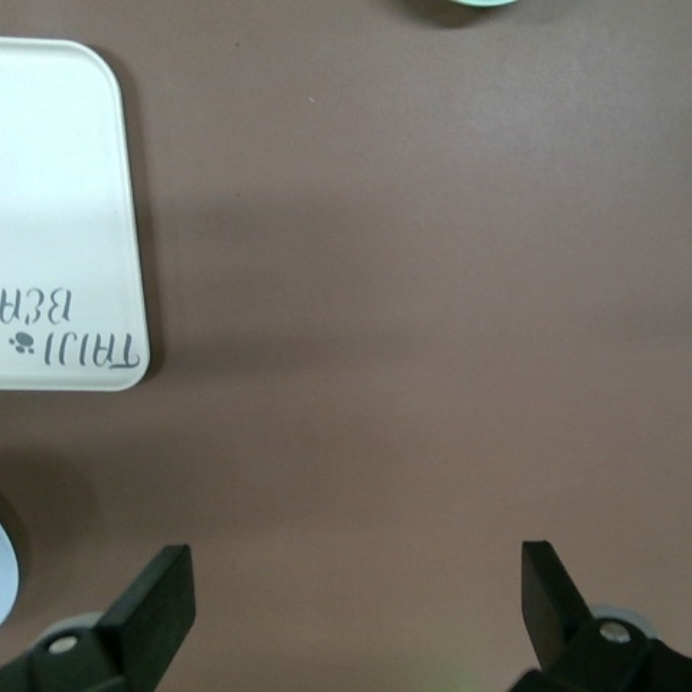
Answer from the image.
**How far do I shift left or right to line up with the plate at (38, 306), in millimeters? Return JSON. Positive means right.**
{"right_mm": -281}

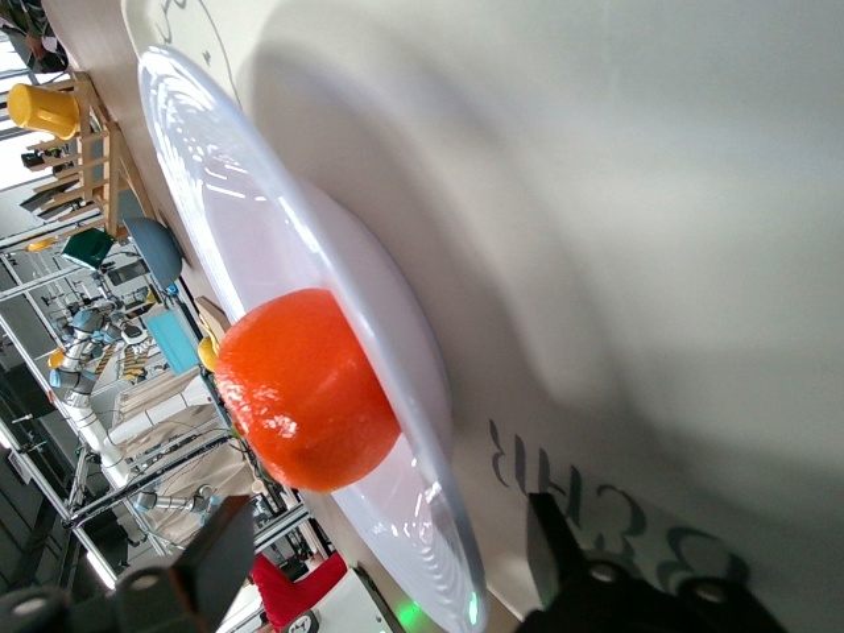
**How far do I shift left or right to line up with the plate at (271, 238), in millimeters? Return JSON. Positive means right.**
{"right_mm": -58}

